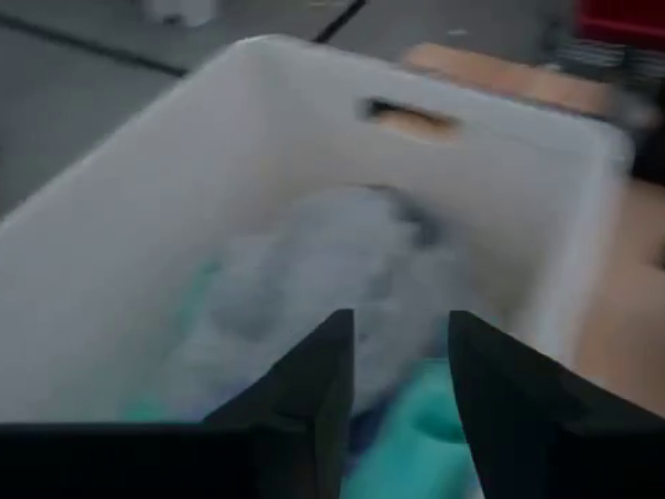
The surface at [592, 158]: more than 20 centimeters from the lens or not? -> Yes.
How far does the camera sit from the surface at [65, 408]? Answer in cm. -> 32.5 centimeters.
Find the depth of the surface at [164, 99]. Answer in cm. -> 32.6 centimeters.
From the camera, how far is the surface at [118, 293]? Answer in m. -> 0.336 meters.
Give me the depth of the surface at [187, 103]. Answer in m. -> 0.338 meters.
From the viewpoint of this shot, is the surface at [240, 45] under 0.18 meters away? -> No.
